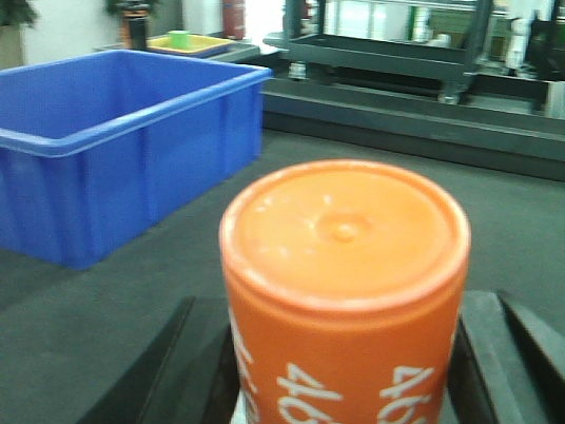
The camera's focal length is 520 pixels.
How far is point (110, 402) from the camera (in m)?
0.082
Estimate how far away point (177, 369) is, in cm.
8.9
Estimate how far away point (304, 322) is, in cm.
8.2
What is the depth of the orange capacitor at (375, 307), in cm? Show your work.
True size ≈ 4.0 cm
Edges: (230, 307), (458, 307)
Apparent size = 458 − 230 = 228 px
Depth = focal length × true size / apparent size = 520 × 4.0 / 228 = 9.1 cm
